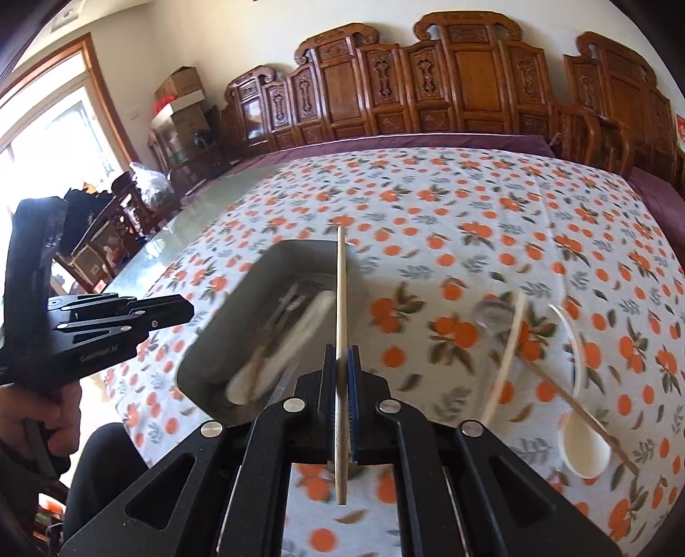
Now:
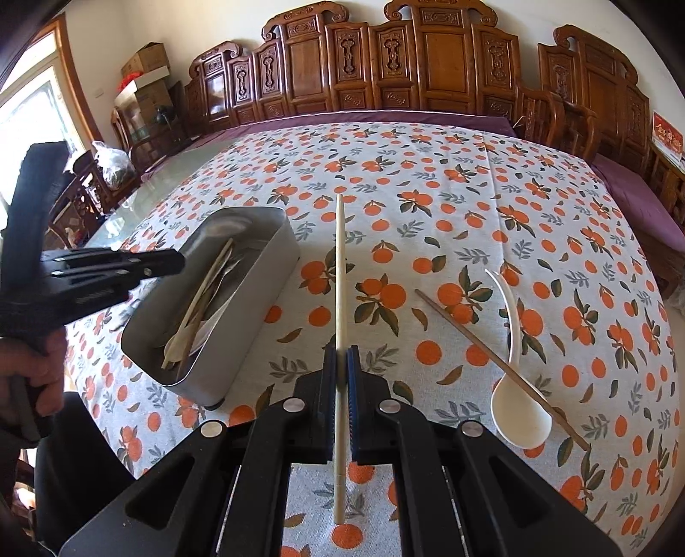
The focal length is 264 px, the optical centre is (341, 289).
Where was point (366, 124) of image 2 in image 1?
[413, 150]
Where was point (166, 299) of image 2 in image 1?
[227, 331]
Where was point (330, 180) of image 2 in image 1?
[387, 210]
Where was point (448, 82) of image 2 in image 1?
[483, 102]
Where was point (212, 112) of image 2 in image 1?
[250, 136]
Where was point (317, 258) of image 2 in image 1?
[386, 295]
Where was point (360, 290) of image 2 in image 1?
[433, 329]
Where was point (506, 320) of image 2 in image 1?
[570, 355]
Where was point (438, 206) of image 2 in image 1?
[499, 238]
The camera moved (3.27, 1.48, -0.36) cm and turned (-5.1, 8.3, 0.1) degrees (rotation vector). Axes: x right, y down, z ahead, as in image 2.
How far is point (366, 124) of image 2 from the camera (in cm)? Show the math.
Match in image 1: (413, 150)
Lens distortion: too large to triangulate
Depth ≈ 56.8 cm
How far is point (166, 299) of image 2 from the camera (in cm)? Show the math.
Match in image 1: (227, 331)
Lens distortion: too large to triangulate
Depth ≈ 24.8 cm
